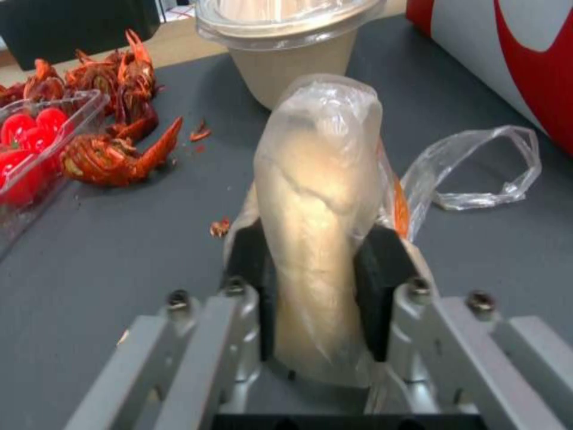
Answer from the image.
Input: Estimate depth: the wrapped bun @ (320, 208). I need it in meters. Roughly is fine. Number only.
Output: 0.09
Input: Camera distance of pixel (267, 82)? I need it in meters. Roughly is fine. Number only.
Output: 0.21
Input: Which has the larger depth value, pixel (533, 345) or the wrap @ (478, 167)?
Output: wrap @ (478, 167)
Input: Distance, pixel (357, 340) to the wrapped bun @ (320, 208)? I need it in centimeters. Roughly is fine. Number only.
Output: 3
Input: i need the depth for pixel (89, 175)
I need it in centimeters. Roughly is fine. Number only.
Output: 20
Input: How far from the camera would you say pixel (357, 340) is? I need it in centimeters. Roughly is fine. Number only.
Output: 10
